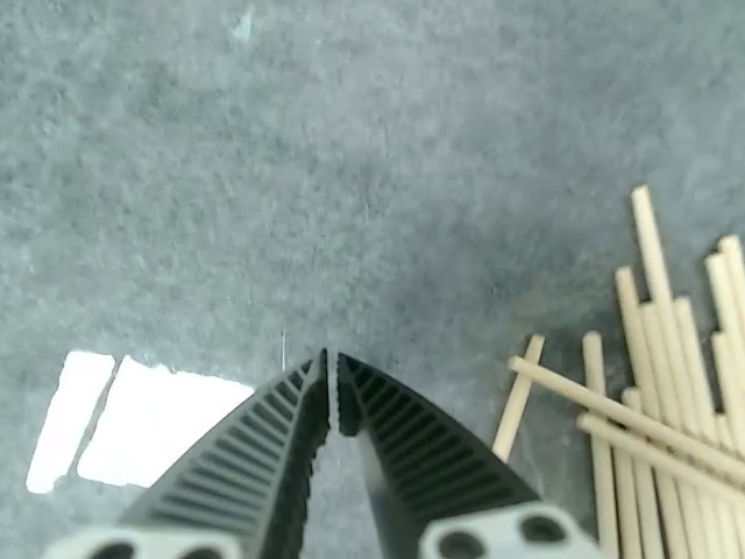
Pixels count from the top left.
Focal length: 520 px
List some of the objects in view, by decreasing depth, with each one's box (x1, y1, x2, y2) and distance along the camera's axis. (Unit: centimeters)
1. wooden stick: [705, 254, 745, 451]; 17.7 cm
2. wooden stick: [718, 235, 745, 344]; 17.6 cm
3. wooden stick: [674, 297, 739, 559]; 17.6 cm
4. wooden stick: [640, 303, 718, 558]; 17.5 cm
5. wooden stick: [582, 332, 619, 559]; 17.5 cm
6. wooden stick: [622, 389, 686, 559]; 17.5 cm
7. wooden stick: [616, 267, 689, 559]; 17.5 cm
8. wooden stick: [711, 332, 745, 457]; 17.5 cm
9. wooden stick: [632, 186, 695, 433]; 17.5 cm
10. wooden stick: [613, 450, 643, 559]; 17.4 cm
11. wooden stick: [508, 356, 745, 484]; 17.4 cm
12. wooden stick: [577, 413, 745, 510]; 17.4 cm
13. wooden stick: [492, 335, 545, 462]; 17.3 cm

